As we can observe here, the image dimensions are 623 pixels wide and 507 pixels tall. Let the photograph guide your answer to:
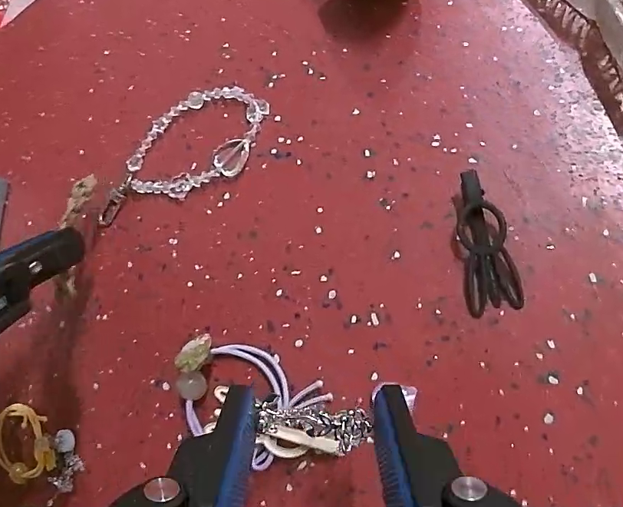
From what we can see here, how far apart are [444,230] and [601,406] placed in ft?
0.304

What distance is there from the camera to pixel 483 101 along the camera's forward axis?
0.629 ft

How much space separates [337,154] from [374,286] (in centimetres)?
6.4

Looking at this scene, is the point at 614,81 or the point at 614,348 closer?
the point at 614,348

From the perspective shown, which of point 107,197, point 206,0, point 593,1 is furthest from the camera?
point 206,0

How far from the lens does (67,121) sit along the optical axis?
11.52 inches

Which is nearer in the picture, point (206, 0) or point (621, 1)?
point (621, 1)

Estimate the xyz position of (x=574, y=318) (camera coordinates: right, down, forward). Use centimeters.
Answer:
(9.8, 2.3, 15.5)

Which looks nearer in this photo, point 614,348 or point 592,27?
point 614,348

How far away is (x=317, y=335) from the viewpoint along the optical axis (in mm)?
188

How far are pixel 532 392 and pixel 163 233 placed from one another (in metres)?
0.184

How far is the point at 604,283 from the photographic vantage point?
15.4 cm

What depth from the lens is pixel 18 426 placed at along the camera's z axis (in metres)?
0.234

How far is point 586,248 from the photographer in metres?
0.160

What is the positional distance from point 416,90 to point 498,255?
0.086m

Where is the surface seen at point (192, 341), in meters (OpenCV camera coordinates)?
(-0.051, 0.038, 0.197)

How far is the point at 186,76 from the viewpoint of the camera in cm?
25.9

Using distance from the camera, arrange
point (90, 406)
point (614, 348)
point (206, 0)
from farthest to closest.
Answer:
point (206, 0) > point (90, 406) > point (614, 348)

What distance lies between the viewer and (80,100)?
294 millimetres

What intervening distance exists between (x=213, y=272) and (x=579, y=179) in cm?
16.5

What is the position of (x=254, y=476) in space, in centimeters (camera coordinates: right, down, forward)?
(-2.4, 9.2, 18.0)

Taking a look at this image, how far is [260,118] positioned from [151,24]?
141mm

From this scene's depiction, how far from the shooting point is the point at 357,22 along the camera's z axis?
0.228 m
